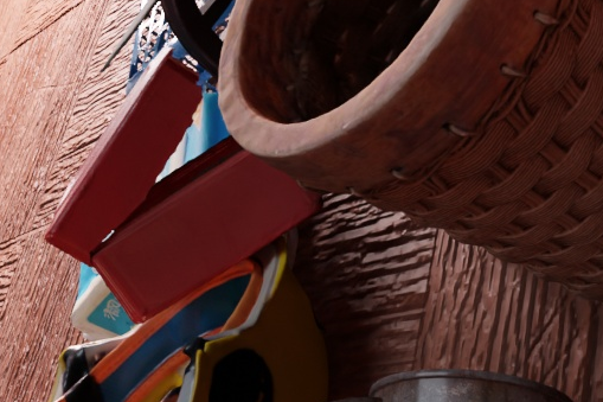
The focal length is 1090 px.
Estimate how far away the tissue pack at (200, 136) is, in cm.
80.4
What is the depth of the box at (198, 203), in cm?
64.1
